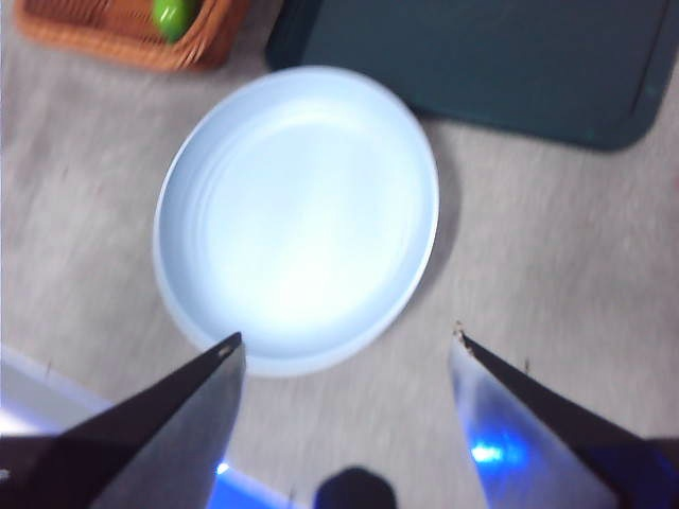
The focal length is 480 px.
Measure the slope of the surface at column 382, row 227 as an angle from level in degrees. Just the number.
0
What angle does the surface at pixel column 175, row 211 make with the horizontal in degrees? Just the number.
77
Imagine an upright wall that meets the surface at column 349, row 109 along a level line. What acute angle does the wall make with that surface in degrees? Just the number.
44
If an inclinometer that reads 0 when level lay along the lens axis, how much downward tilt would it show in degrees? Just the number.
69
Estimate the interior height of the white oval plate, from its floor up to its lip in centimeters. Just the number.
2.2
